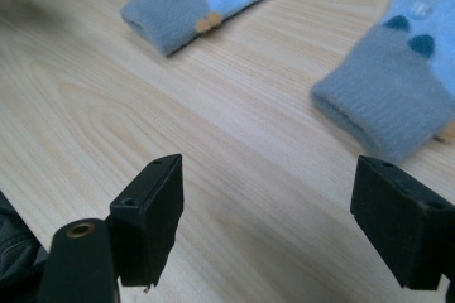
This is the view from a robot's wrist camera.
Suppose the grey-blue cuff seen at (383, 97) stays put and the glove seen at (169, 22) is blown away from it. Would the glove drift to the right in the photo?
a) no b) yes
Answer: a
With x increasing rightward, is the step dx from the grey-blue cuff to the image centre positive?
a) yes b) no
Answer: b
